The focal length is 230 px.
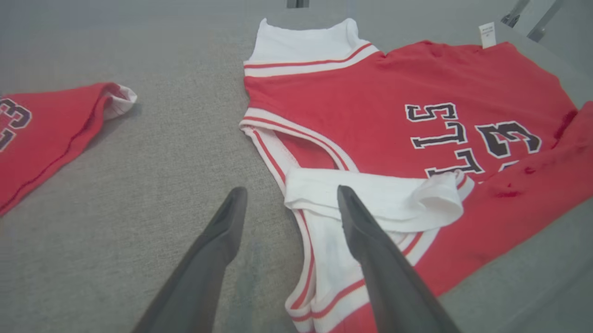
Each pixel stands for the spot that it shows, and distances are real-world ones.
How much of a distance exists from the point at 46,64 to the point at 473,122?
0.46 m

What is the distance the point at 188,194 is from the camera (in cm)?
16.5

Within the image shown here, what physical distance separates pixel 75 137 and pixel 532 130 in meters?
0.43

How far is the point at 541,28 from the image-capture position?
837mm

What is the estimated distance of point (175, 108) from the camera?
205mm

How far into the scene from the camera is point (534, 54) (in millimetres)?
390

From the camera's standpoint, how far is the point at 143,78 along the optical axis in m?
0.23

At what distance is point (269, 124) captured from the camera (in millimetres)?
188

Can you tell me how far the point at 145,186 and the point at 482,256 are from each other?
0.813 ft

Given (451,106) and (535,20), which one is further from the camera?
(535,20)

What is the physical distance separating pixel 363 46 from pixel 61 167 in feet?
0.98

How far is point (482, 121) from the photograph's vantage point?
9.19 inches

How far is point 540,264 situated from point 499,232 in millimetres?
57

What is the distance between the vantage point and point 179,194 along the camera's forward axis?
0.539 feet

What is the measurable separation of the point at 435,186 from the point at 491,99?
189 millimetres

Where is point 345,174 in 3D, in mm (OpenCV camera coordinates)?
(34, 9, 159)

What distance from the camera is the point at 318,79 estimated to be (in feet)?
0.76

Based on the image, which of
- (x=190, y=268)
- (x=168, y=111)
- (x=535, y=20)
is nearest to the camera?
(x=190, y=268)

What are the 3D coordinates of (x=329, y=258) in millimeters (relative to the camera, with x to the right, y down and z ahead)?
(20, 59, 137)

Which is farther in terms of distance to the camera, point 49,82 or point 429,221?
point 49,82

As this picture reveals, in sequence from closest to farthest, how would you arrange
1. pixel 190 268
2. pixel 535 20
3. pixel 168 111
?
pixel 190 268 → pixel 168 111 → pixel 535 20

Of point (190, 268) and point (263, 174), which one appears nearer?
point (190, 268)

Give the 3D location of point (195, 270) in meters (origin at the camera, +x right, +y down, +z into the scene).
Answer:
(-0.029, 0.032, 0.066)
